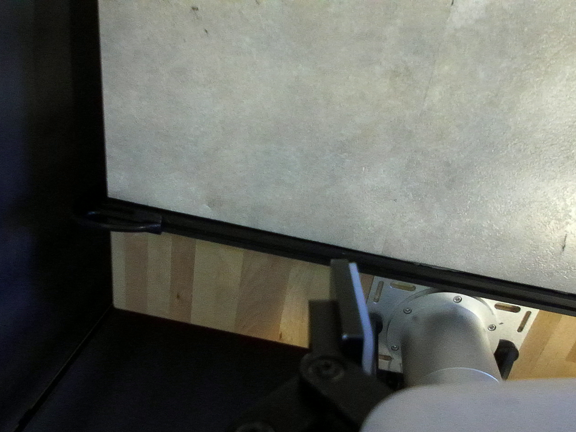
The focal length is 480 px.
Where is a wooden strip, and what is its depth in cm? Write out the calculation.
Location: (216, 258)
Edges: (193, 283), (239, 289)
Size in pixels = √((239 − 193)² + (289 − 283)²) = 46 px
Physical size ≈ 5.6 cm
Distance = focal length × physical size / size in pixels = 480 × 5.6 / 46 = 58.4 cm
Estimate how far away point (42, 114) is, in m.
0.588
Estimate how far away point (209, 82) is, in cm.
45.4
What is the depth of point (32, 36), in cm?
52.6
